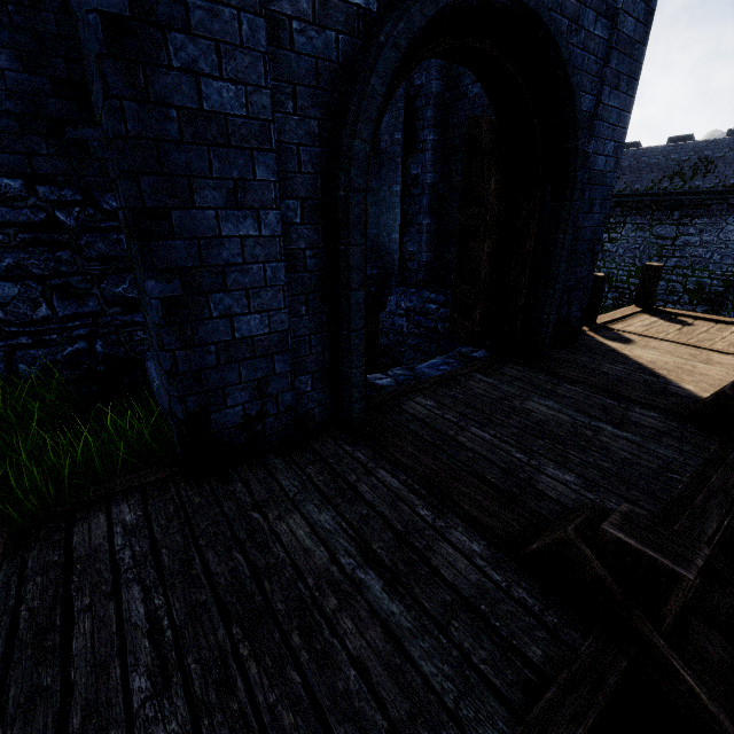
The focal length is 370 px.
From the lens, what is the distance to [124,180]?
2.20 metres

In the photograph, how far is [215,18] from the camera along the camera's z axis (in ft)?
7.15

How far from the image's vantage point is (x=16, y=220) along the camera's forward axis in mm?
3938

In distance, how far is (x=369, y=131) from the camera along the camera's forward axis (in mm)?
2736

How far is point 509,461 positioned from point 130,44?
12.7 ft

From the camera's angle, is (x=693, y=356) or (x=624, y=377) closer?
(x=624, y=377)

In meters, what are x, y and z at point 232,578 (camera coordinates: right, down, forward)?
(-0.81, 1.27, 2.20)

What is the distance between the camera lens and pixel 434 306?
7.52 m

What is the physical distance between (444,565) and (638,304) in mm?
9726

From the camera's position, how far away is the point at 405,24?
8.68ft

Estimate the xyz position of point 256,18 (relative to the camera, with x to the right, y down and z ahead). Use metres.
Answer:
(-0.69, -2.18, 2.30)

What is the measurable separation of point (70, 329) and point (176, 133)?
3438 millimetres

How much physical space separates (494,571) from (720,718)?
3.38ft

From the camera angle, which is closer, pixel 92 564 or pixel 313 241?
pixel 92 564

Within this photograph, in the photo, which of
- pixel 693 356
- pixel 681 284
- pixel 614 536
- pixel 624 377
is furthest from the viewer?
pixel 681 284

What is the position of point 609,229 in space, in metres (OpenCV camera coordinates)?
(16.62, -9.39, 25.14)

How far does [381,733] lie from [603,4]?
6835 millimetres

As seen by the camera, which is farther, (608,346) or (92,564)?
(608,346)

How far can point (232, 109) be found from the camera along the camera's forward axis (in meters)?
2.37

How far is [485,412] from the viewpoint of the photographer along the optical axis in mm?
4090

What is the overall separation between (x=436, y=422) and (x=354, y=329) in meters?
1.40

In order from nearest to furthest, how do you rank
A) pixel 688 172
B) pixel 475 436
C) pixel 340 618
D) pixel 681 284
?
pixel 340 618 < pixel 475 436 < pixel 688 172 < pixel 681 284

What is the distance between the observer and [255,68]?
2375mm
